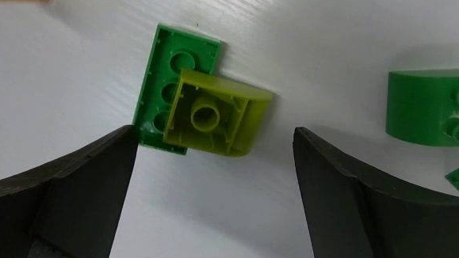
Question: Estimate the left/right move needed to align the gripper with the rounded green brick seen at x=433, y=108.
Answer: Approximately 0.095 meters to the right.

